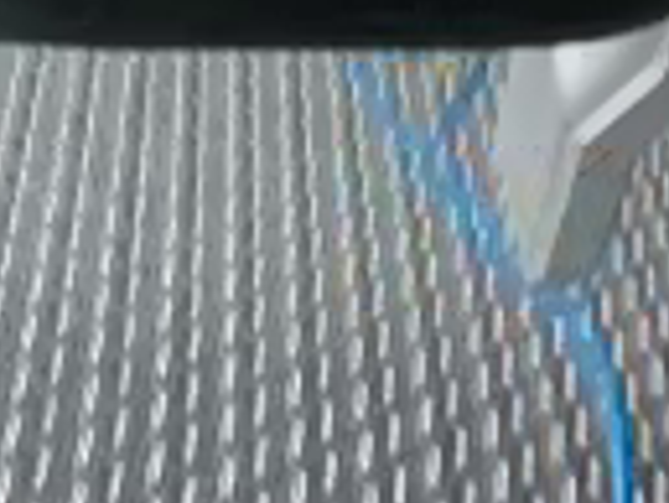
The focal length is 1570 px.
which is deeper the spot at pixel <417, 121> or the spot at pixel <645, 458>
The spot at pixel <417, 121>, it's more distant.
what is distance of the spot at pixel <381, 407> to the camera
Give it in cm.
Depth: 47.7 cm.
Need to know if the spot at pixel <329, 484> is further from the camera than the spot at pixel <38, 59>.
No
